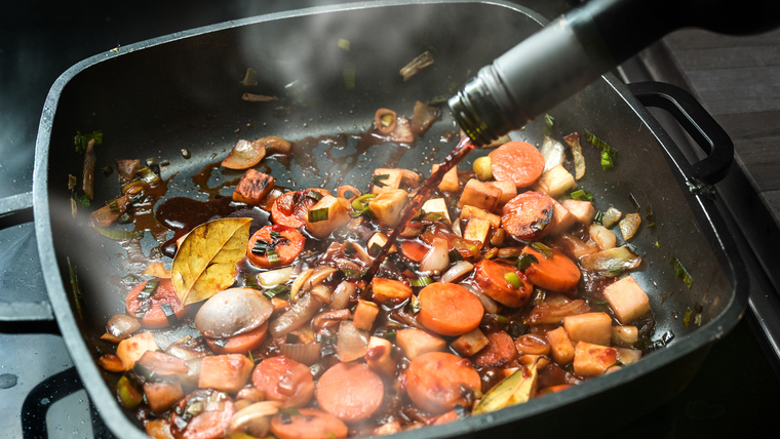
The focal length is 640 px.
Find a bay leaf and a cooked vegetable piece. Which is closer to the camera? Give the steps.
Bay leaf: at (209, 258), depth ≈ 31.5 cm
Cooked vegetable piece: at (441, 382), depth ≈ 26.4 cm
Comparison: 26.4 < 31.5
Answer: cooked vegetable piece
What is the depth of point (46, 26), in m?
0.38
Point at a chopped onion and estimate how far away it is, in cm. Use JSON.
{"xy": [233, 313], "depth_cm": 28.5}
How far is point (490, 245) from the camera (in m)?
0.33
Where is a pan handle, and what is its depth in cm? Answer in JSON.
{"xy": [692, 126], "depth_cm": 29.2}
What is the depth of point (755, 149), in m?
0.34
